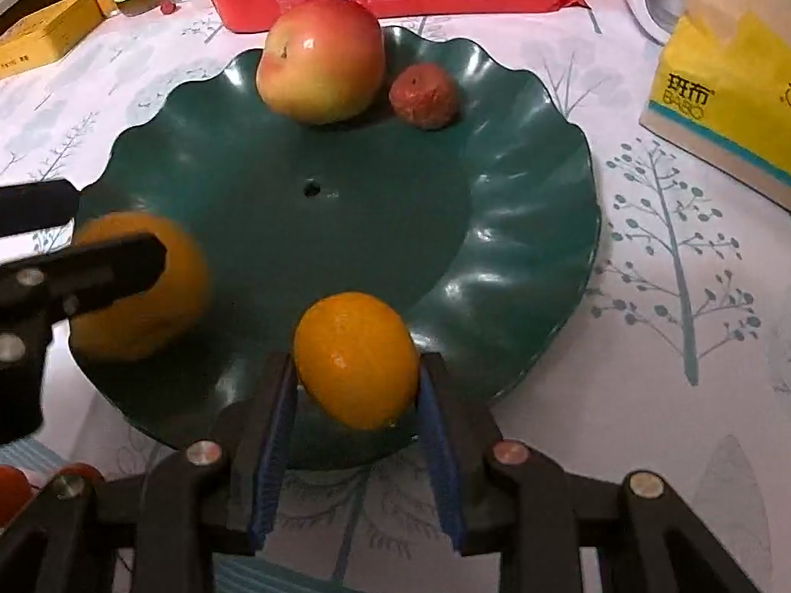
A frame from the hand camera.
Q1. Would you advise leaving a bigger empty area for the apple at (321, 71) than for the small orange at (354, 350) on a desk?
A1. Yes.

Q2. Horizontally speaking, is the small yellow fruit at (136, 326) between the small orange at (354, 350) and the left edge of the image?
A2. Yes.

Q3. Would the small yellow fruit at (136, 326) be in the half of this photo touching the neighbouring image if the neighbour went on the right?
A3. No.

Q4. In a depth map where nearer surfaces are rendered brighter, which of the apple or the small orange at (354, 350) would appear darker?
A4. The apple.

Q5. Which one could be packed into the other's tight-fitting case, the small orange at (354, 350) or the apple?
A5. The small orange.

